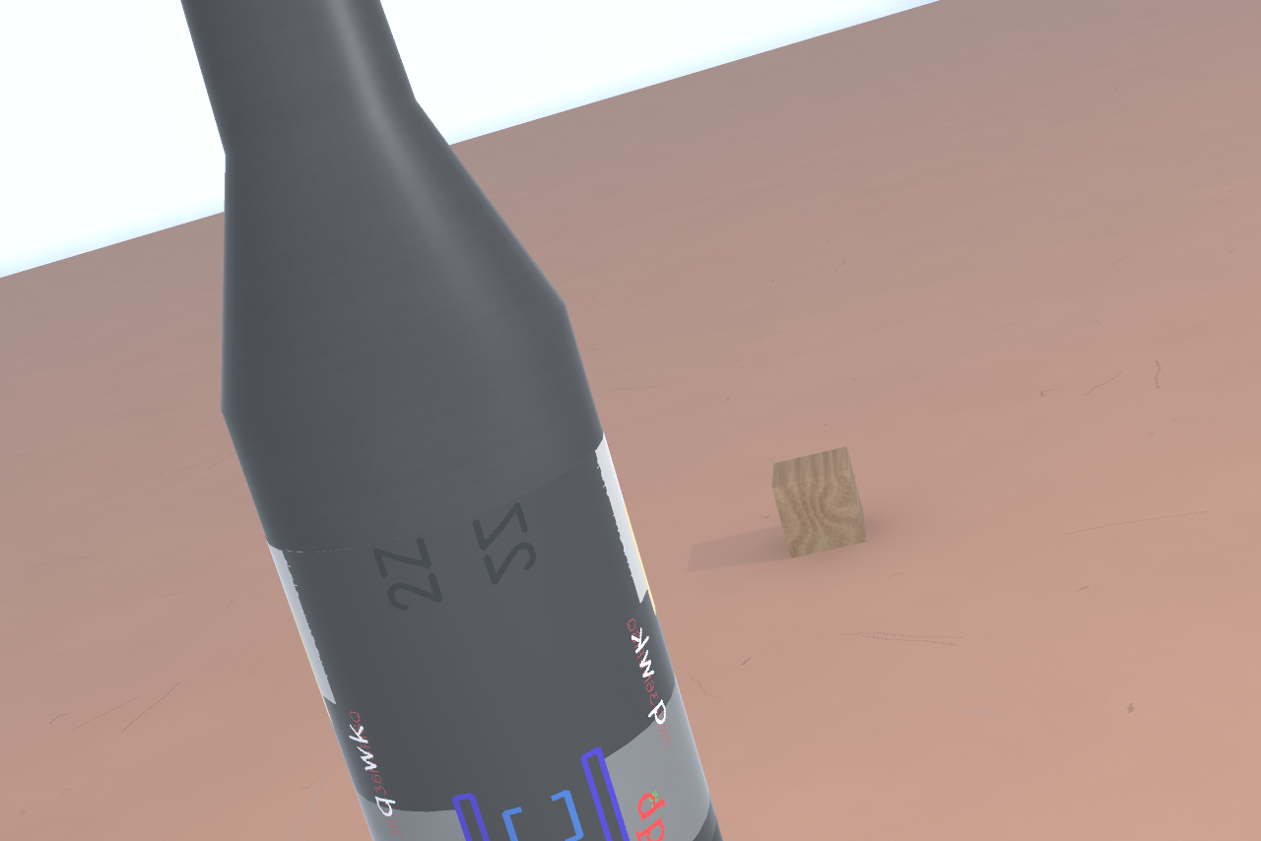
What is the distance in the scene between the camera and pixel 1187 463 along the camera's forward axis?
0.50 metres

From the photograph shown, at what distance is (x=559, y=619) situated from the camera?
25.5 cm

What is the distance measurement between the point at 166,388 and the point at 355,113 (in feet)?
3.45

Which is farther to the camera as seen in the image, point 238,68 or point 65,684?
point 65,684

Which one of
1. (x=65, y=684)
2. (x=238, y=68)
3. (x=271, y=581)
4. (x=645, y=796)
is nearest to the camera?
(x=238, y=68)

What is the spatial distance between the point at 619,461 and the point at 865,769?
32.6 centimetres

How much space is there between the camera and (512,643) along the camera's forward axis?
25.2cm

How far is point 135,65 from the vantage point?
338.5 centimetres

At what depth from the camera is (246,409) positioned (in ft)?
0.82

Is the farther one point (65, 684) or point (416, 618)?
point (65, 684)

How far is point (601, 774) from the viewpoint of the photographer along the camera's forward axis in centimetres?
26.1

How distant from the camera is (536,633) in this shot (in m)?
0.25

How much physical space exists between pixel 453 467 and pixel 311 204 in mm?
46

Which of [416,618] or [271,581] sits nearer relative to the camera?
[416,618]

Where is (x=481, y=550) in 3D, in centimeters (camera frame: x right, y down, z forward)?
(-2.3, 2.0, 24.8)

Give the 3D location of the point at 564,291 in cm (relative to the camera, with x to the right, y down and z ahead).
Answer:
(-4.8, -9.5, 116.7)

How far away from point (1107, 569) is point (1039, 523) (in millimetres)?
48

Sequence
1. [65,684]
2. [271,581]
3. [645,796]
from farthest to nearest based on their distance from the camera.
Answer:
[271,581]
[65,684]
[645,796]

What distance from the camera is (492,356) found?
246 millimetres

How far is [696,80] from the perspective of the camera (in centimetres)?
329.8

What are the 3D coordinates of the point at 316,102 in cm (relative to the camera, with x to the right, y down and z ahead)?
(-4.8, -4.9, 24.4)

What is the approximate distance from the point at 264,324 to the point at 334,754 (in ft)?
0.83
